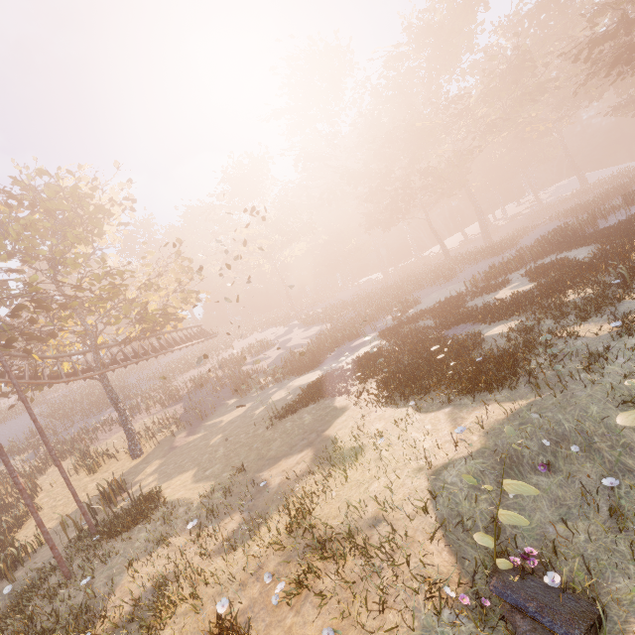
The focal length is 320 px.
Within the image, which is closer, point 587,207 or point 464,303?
point 464,303

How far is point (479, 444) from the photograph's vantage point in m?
6.75

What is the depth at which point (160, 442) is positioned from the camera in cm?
2327

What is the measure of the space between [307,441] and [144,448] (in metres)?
17.0

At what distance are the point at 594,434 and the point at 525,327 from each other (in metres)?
5.76

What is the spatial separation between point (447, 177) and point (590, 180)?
47460mm

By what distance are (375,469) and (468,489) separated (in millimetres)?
2470

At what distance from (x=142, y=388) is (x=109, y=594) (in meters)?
39.4

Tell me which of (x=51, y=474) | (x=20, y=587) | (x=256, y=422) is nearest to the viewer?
(x=20, y=587)

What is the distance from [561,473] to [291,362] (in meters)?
24.7

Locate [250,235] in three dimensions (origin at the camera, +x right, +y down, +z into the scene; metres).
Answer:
(-10.43, -12.75, 49.44)

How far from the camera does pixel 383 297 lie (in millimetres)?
38500

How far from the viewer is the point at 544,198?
248ft

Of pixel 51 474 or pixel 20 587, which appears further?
pixel 51 474

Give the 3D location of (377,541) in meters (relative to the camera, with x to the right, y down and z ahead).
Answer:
(1.13, 4.21, 5.97)

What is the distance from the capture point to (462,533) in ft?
18.3

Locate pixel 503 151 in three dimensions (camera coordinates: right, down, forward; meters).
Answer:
(37.57, -33.57, 64.12)

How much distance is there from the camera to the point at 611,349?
7.66 m

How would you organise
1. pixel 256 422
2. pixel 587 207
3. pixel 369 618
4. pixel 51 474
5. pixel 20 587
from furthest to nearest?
pixel 587 207 → pixel 51 474 → pixel 256 422 → pixel 20 587 → pixel 369 618

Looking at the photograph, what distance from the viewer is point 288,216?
50969 millimetres

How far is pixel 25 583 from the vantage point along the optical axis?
12.0 meters

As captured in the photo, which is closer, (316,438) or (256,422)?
(316,438)

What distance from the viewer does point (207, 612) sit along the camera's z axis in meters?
6.78
